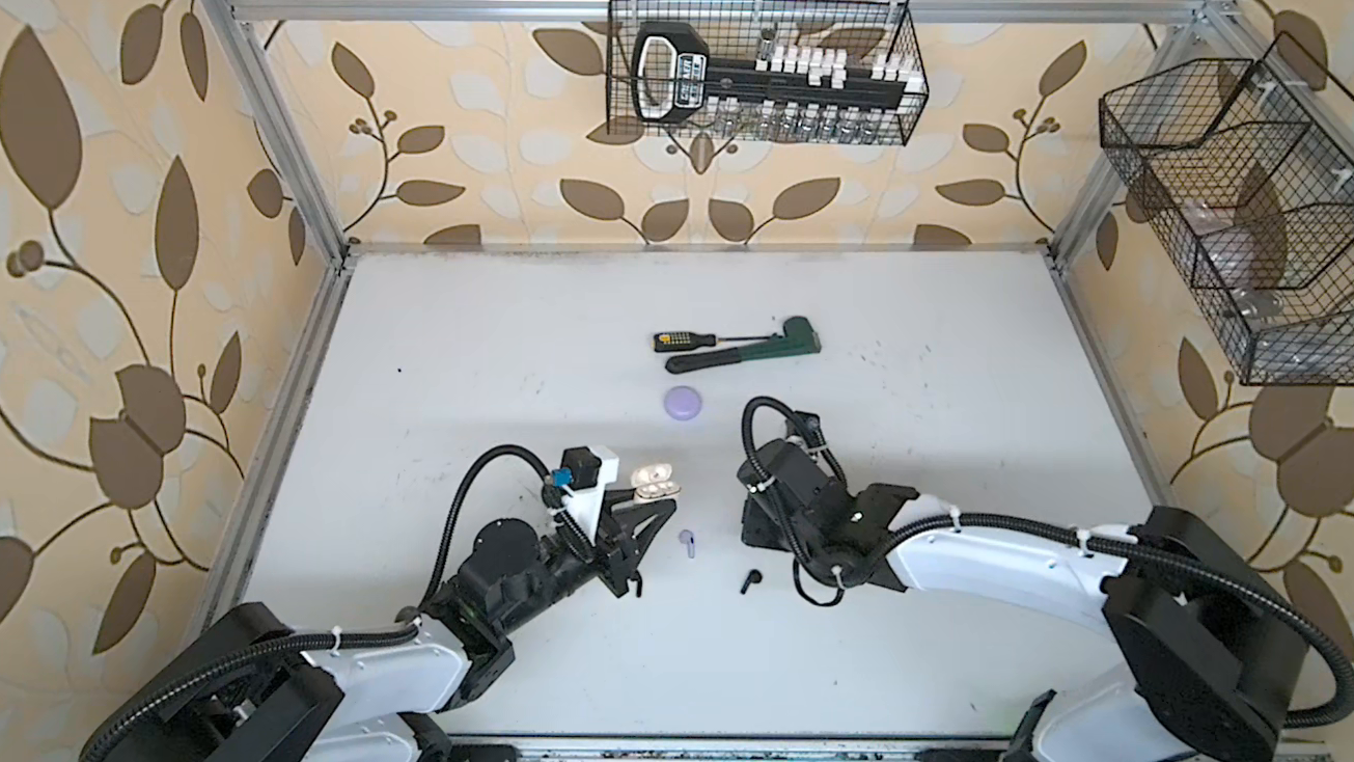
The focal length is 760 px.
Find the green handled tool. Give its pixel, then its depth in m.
(696, 351), 1.091 m
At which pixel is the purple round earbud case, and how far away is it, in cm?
(683, 402), 104.0 cm
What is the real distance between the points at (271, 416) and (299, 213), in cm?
31.7
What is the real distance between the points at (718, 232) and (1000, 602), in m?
0.796
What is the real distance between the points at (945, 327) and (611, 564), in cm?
66.6
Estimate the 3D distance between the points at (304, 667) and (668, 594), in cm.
47.5
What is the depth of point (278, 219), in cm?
112.2
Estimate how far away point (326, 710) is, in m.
0.451
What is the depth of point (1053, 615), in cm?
51.7
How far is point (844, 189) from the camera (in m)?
1.174
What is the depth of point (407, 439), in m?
1.016
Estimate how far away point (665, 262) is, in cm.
122.9
